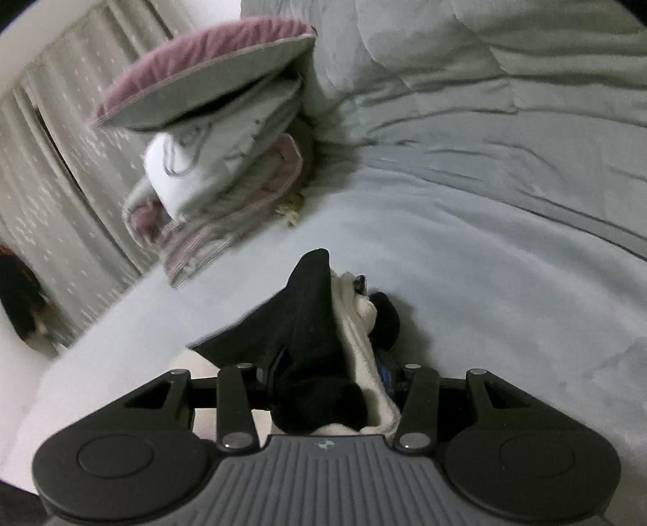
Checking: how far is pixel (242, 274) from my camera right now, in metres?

0.491 metres

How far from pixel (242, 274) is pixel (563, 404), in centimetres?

46.8 centimetres

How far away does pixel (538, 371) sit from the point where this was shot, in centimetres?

12.7 centimetres

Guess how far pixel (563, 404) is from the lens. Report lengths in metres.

0.106 metres

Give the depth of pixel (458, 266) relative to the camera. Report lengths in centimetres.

21.4 centimetres

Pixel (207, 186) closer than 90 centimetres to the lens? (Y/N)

Y

